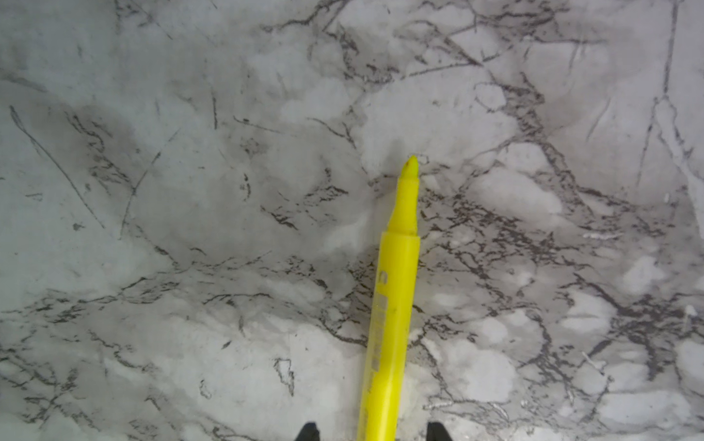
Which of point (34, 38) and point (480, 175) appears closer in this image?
point (480, 175)

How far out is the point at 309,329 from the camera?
13.4 centimetres

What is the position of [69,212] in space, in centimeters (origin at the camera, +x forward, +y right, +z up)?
(14.9, -12.2, 0.2)

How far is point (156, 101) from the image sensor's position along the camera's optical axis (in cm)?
14.2

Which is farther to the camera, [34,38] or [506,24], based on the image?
[34,38]

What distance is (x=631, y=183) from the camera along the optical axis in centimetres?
11.6

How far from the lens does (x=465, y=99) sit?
12.4 centimetres

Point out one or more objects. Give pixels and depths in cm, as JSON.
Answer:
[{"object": "yellow pen", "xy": [388, 341], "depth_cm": 11.4}]

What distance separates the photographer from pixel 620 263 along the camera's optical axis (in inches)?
4.58

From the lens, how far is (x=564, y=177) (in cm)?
11.9

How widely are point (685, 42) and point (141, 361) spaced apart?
24.3 centimetres

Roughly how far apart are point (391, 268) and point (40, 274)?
0.157m

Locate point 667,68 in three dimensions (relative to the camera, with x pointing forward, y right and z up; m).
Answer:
(0.114, 0.112, 0.050)

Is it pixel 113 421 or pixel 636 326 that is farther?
pixel 113 421

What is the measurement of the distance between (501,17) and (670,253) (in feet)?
0.336

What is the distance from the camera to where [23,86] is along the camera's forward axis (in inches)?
5.91

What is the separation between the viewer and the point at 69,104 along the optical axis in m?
0.147

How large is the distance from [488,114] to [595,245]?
61 millimetres
